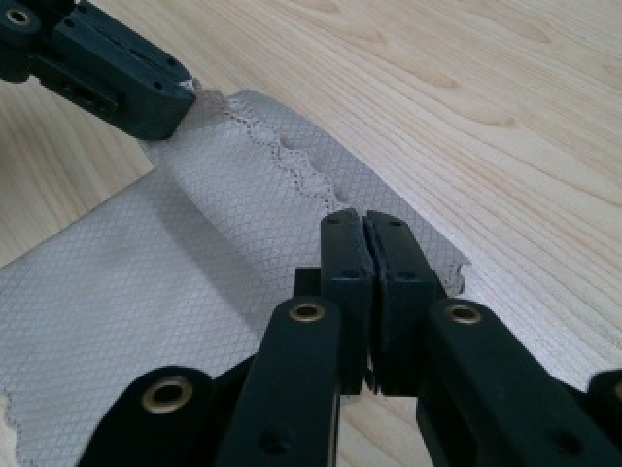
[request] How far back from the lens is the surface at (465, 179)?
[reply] About 174 mm
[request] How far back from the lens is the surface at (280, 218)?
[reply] About 116 mm
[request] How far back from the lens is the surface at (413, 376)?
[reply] About 77 mm
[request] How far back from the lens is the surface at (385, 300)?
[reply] About 75 mm
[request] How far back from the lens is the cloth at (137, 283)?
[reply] About 165 mm
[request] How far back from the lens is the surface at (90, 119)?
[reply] About 212 mm
